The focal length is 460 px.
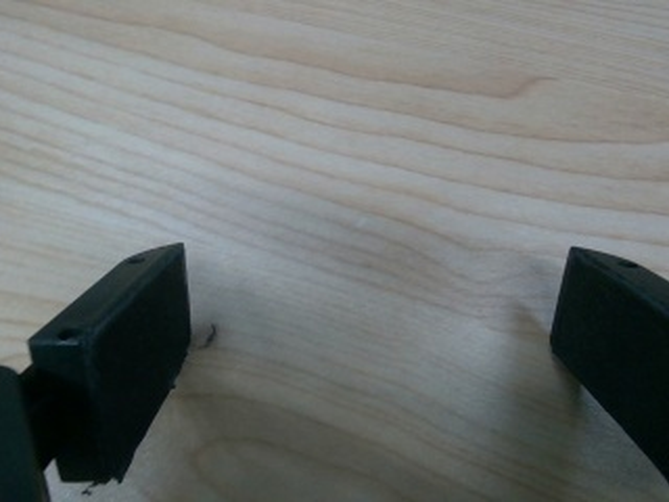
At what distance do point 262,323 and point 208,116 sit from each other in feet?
0.215

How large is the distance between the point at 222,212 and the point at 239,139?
0.024 m

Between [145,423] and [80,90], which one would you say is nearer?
[145,423]

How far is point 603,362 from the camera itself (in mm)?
78

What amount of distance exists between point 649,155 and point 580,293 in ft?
0.227

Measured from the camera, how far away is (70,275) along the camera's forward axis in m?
0.107

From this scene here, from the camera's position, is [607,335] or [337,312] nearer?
[607,335]

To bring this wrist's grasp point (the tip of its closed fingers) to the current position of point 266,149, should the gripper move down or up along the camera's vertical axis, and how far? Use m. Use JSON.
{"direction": "up", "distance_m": 0.034}

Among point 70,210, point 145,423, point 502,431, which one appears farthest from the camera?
point 70,210

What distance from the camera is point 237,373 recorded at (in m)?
0.097

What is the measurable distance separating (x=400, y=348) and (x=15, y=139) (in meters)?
0.121

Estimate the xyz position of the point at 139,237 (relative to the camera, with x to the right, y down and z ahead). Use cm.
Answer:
(-4.9, -0.3, 11.2)

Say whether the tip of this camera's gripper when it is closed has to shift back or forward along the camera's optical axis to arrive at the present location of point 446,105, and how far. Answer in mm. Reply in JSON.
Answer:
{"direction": "forward", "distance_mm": 21}

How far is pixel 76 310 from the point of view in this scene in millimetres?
66

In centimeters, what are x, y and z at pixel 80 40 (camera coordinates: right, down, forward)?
(-8.3, -6.9, 14.6)

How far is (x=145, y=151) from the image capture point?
12.5 centimetres

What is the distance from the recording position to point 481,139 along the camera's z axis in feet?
0.420

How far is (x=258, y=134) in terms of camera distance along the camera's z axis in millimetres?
128

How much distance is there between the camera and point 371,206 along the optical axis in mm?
117

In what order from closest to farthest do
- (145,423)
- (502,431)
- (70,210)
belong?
1. (145,423)
2. (502,431)
3. (70,210)

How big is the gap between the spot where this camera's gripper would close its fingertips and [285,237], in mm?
21

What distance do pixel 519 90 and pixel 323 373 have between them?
10.2 centimetres

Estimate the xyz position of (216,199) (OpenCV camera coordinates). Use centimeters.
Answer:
(-3.1, -1.3, 11.7)

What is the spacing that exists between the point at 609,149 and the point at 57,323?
0.450ft

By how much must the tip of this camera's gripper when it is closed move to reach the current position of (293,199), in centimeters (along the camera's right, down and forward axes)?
(-1.7, -2.0, 0.5)

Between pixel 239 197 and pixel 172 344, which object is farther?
pixel 239 197

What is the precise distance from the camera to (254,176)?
0.397ft
